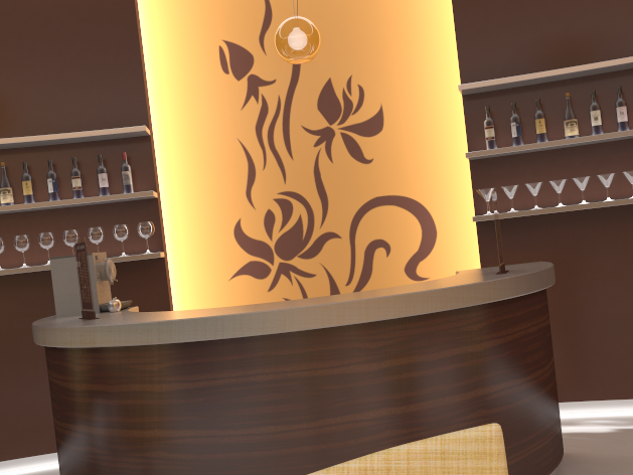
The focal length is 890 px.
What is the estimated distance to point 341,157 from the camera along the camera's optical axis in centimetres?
697

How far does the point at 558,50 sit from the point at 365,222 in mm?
1940

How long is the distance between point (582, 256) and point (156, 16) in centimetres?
376

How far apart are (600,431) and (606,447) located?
0.40 m

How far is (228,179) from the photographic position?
23.2 feet

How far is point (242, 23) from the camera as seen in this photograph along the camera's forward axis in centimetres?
705

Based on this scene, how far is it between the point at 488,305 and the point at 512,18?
2668 mm

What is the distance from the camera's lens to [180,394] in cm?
384

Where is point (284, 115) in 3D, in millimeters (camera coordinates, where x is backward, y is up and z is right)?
(-7017, 956, -252)

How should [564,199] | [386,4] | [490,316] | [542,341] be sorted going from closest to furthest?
[490,316] → [542,341] → [564,199] → [386,4]

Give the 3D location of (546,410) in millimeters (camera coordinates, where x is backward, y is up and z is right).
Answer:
(-4437, -862, 1151)

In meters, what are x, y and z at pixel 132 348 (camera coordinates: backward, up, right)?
(-3.94, -0.49, -0.82)

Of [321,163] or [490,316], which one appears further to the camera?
[321,163]

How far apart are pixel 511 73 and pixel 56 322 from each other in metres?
3.39

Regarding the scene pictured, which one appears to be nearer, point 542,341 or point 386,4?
point 542,341

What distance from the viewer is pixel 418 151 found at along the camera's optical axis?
690 centimetres

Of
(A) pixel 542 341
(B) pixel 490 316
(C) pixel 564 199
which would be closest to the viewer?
(B) pixel 490 316

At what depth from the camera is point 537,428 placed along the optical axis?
14.1 ft

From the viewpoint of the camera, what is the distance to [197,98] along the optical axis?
709 centimetres

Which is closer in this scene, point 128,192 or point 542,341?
point 542,341

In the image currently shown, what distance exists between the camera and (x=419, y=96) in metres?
6.90

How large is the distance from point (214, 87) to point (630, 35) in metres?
3.11

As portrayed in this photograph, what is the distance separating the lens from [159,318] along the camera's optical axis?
396cm
